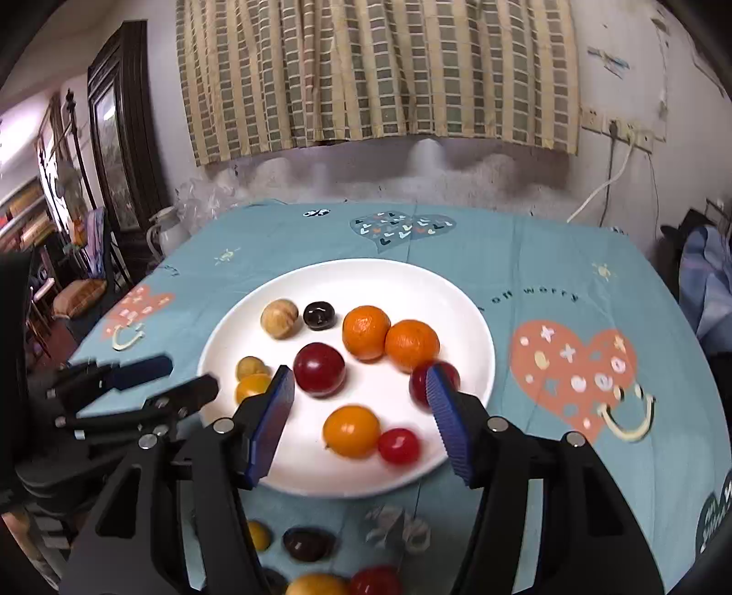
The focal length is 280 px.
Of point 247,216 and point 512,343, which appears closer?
point 512,343

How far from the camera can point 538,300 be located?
0.273 m

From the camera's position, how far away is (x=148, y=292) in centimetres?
38.0

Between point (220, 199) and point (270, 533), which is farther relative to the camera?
point (220, 199)

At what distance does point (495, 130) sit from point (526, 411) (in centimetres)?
81.9

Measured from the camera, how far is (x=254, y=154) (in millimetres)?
968

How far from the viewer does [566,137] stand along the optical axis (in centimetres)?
53.7

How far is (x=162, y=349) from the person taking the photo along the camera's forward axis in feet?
0.909

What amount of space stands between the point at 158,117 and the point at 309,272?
1.518 metres

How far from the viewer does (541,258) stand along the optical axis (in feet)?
1.089

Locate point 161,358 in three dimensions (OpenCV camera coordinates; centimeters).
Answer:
(-14.9, 4.4, 16.7)

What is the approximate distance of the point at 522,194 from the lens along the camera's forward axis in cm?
81.2

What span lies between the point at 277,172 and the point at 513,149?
889 millimetres

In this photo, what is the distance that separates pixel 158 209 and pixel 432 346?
1.539 meters

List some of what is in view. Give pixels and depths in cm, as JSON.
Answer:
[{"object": "white plate", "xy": [357, 284], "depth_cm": 31.9}, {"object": "yellow-orange fruit", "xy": [351, 430], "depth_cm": 16.2}, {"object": "white kettle", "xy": [167, 235], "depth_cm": 79.4}, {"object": "crumpled wrapper", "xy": [398, 526], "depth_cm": 13.7}]

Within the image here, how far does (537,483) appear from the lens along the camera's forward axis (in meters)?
0.136

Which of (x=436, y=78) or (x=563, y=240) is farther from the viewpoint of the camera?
(x=436, y=78)

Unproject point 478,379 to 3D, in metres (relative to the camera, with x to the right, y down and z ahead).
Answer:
(0.087, 0.060, 0.194)
